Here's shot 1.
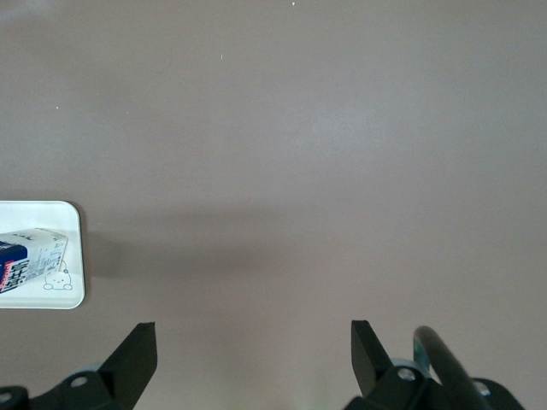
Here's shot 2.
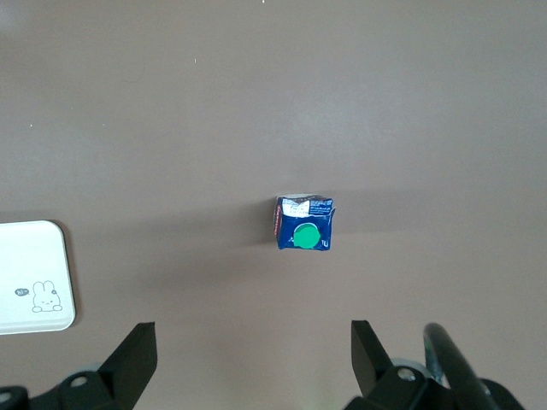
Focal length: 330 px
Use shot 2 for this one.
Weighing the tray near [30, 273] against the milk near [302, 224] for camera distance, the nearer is the milk.
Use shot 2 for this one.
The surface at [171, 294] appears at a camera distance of 64.6 centimetres.
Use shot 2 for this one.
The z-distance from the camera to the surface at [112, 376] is 11.3 centimetres.
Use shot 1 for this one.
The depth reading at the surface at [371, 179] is 62.1 centimetres.
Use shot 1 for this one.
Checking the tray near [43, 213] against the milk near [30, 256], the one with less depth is the milk.
